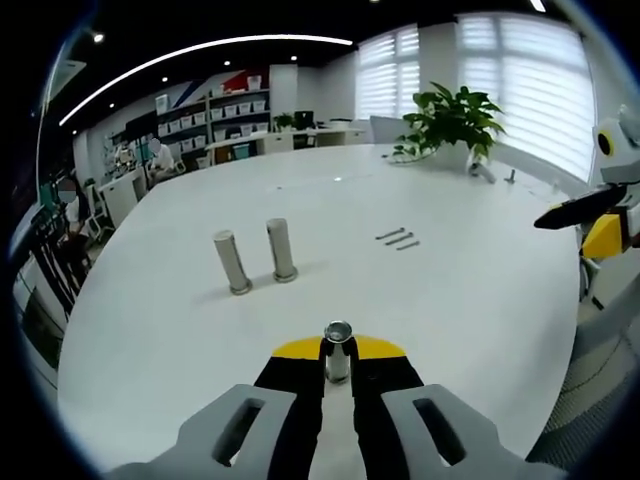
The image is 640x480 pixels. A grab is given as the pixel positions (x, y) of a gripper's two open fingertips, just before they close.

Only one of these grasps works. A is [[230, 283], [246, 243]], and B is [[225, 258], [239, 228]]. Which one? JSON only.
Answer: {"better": "A", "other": "finger_hits_object"}

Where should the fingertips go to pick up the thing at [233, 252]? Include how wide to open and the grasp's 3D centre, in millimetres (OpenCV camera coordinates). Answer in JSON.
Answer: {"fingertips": [[212, 269], [250, 255]], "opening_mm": 42, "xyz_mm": [-99, 17, 187]}

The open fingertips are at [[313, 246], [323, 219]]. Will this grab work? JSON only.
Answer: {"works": false, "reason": "misses"}

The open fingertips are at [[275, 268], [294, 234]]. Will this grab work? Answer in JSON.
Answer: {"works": true}

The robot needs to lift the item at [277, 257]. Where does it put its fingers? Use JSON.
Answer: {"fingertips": [[267, 269], [291, 233]]}

